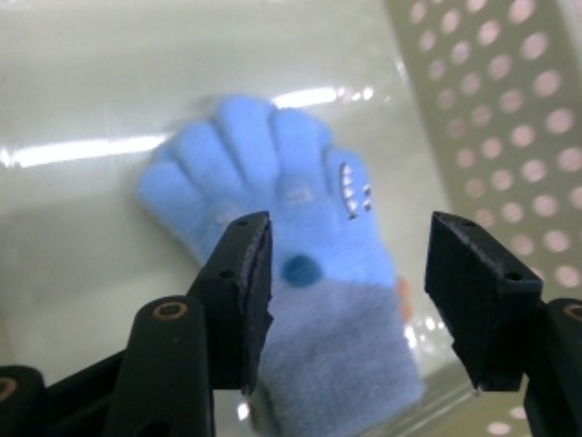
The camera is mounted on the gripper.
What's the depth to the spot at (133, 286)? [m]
Around 0.152m.
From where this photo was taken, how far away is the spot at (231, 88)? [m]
Around 0.176m.
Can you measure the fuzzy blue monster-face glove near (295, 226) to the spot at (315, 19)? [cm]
Around 11.2cm.
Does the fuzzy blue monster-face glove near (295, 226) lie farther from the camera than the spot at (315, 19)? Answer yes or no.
No.
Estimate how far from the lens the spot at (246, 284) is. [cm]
Around 7.7cm.
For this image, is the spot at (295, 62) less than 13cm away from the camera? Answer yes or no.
No.
